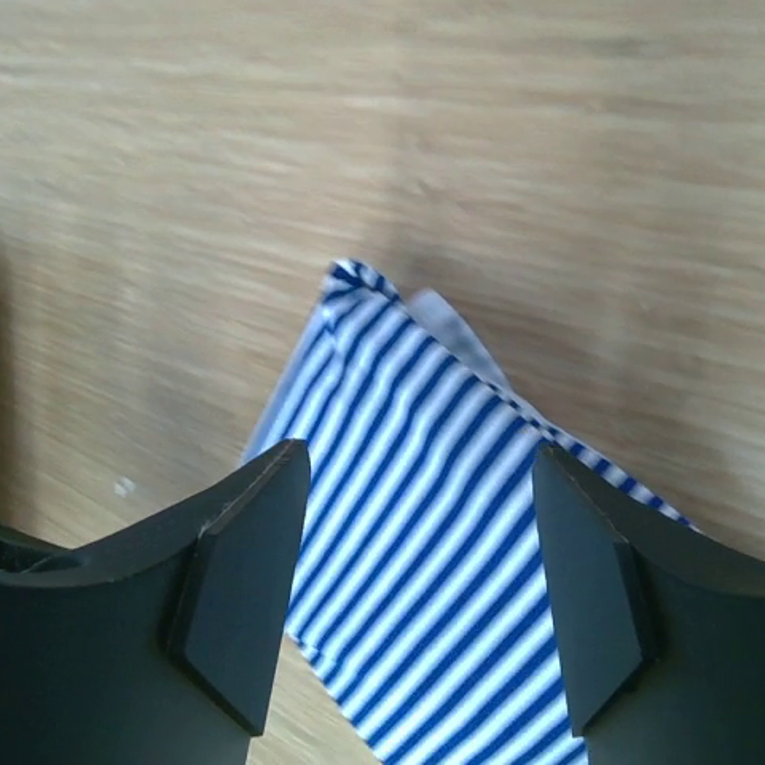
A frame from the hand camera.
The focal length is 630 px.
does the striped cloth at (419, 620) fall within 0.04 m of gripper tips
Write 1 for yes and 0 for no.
0
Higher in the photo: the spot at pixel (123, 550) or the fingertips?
the fingertips
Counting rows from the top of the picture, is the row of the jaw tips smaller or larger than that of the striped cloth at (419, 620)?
smaller
